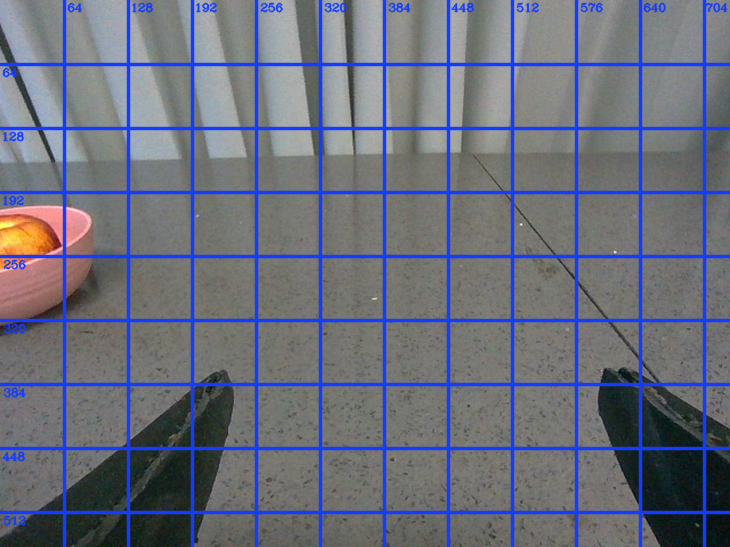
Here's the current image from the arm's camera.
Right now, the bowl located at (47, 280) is thirty-one centimetres from the gripper tips.
